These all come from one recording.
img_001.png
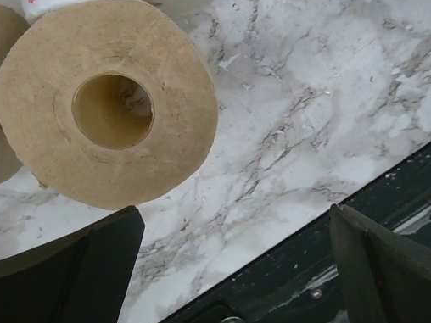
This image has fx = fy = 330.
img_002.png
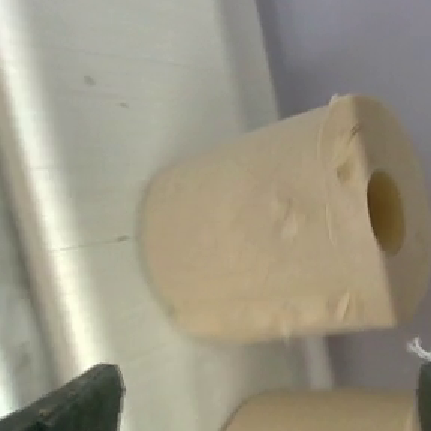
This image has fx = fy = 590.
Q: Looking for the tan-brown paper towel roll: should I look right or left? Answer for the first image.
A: left
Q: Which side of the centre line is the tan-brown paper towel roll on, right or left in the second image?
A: right
